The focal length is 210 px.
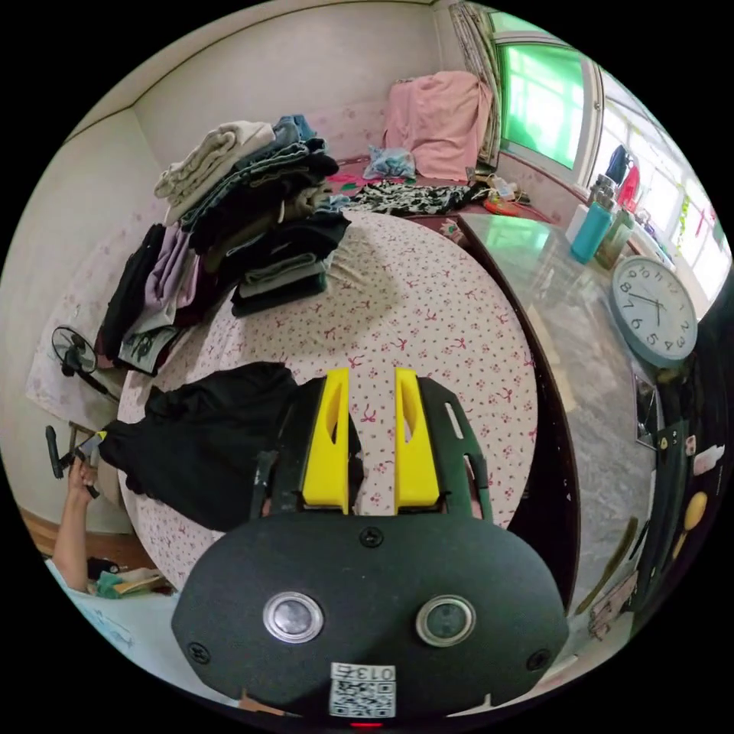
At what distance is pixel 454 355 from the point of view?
35.0 centimetres

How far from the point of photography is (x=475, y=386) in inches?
12.64

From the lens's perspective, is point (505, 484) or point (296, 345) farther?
point (296, 345)

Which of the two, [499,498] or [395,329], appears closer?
[499,498]

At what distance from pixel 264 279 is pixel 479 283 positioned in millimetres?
474

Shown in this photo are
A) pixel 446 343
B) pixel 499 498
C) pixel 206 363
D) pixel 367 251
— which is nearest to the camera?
pixel 499 498

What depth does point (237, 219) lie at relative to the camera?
263 millimetres

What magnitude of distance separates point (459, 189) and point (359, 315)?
886mm

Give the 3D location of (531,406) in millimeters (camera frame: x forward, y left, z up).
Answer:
(290, -271, -57)

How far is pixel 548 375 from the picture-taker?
11.44 inches

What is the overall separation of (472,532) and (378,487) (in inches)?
10.46

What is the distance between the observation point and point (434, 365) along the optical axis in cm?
34.8

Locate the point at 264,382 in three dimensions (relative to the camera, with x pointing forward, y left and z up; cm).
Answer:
(36.2, 18.7, -2.0)

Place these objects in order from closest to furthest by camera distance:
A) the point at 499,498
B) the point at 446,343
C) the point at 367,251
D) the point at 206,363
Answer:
the point at 499,498
the point at 446,343
the point at 206,363
the point at 367,251

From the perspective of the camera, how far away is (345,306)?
1.415ft

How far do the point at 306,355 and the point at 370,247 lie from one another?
34.9 centimetres

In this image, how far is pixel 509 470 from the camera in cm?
25.7

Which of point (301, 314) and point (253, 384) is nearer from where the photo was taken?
point (253, 384)

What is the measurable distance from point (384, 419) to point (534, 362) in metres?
0.301

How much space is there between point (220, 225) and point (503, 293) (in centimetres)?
56.8

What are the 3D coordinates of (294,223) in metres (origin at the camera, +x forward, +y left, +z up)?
(0.297, 0.123, 0.249)

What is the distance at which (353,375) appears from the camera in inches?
14.21

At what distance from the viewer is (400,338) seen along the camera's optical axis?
1.245ft
